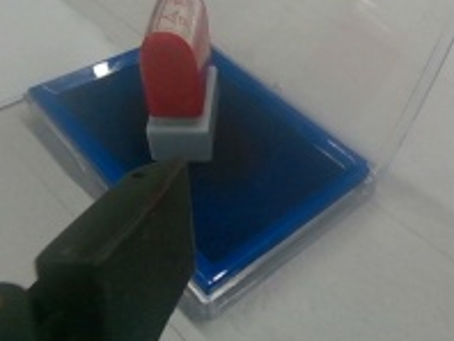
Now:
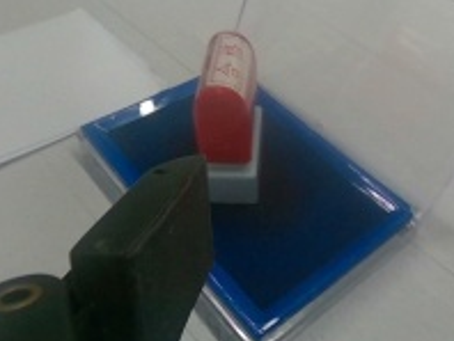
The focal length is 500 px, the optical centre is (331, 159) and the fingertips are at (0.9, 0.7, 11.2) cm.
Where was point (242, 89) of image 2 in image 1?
[190, 38]
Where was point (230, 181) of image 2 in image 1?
[181, 137]
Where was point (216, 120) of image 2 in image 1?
[163, 69]
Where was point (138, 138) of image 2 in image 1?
[90, 101]
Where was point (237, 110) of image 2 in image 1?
[185, 60]
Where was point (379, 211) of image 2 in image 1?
[335, 168]
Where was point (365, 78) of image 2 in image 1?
[320, 37]
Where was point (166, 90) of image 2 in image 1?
[121, 54]
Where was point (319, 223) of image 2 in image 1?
[274, 179]
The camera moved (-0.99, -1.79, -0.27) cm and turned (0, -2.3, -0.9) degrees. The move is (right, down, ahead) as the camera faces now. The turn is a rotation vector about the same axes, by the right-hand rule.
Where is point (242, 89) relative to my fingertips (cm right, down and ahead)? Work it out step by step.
Match in image 1: (190, 38)
Lens distortion: small
Without the rotation = (190, 38) rotated by (0, 2.3, 0.9) degrees = (213, 37)
Disparity in y = 37 − 89 = -52 px
Pixels from centre = 37 − 159 = -122 px
Depth = (focal length × move down − pixels from centre × move ahead) ÷ disparity = (500 × (-1.79) − (-122) × (-0.27)) ÷ (-52) = (-895 − 32.94) ÷ (-52) = -927.94 ÷ (-52) = 17.8 cm
Right of the camera = (x − centre x) × depth ÷ focal length = (242 − 331) × 17.8 ÷ 500 = -3.2 cm
Down from the camera = (y − centre y) × depth ÷ focal length = (89 − 159) × 17.8 ÷ 500 = -2.5 cm
Offset = (right, down, depth) − fingertips = (-3.2, -2.5, 17.8) − (0.9, 0.7, 11.2) = (-4.1, -3.2, 6.6) cm
Between the fingers? no
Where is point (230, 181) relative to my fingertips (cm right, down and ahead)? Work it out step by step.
Match in image 1: (181, 137)
Lens distortion: small
Without the rotation = (181, 137) rotated by (0, 2.3, 0.9) degrees = (203, 135)
Disparity in y = 135 − 181 = -46 px
Pixels from centre = 135 − 159 = -24 px
Depth = (focal length × move down − pixels from centre × move ahead) ÷ disparity = (500 × (-1.79) − (-24) × (-0.27)) ÷ (-46) = (-895 − 6.48) ÷ (-46) = -901.48 ÷ (-46) = 19.6 cm
Right of the camera = (x − centre x) × depth ÷ focal length = (230 − 331) × 19.6 ÷ 500 = -4.0 cm
Down from the camera = (y − centre y) × depth ÷ focal length = (181 − 159) × 19.6 ÷ 500 = 0.9 cm
Offset = (right, down, depth) − fingertips = (-4.0, 0.9, 19.6) − (0.9, 0.7, 11.2) = (-4.9, 0.2, 8.4) cm
Between the fingers? no
